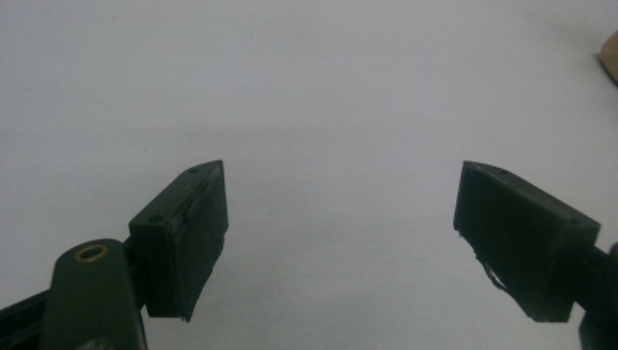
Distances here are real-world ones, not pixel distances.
The distance of the spot at (231,238) from the spot at (223,70) is about 0.11 m.
By my estimate, the spot at (155,152) is 0.15 m from the camera.
The spot at (223,70) sits deeper in the scene than the spot at (231,238), by 0.06 m.
The spot at (510,45) has a depth from the camera of 0.29 m.
By my estimate, the spot at (440,261) is 0.15 m from the camera.
The spot at (29,196) and the spot at (510,45) sit about 0.36 m from each other.
The depth at the spot at (161,32) is 0.20 m.
From where the picture was taken, the spot at (29,196) is about 0.13 m away.
